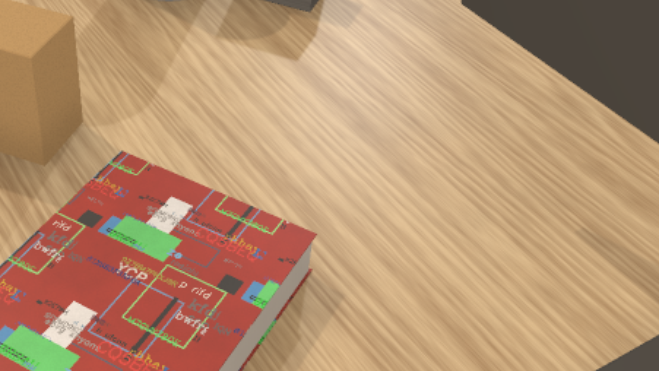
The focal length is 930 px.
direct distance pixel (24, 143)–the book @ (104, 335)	17.3 cm
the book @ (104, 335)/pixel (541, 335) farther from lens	pixel (541, 335)
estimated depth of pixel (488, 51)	71.6 cm
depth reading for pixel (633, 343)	52.2 cm
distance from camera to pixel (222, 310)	46.9 cm
